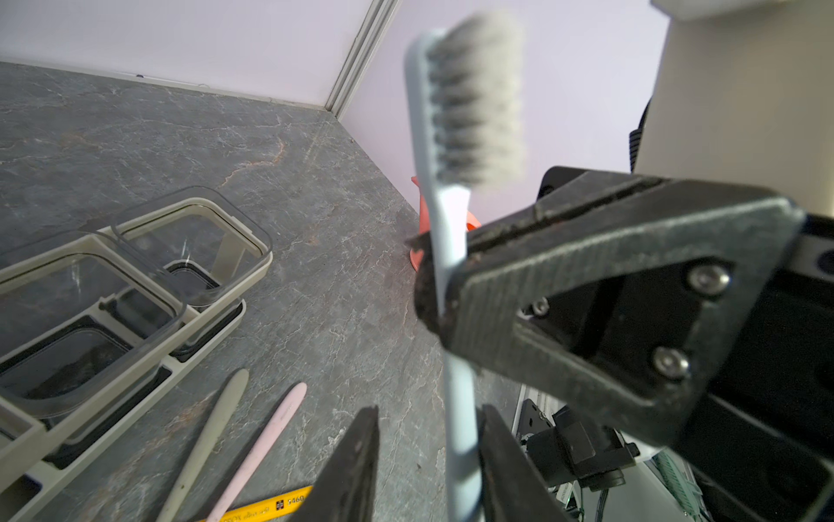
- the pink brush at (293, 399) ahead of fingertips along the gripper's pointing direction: 13 centimeters
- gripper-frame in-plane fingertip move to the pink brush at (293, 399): Left 12 centimeters, down 15 centimeters
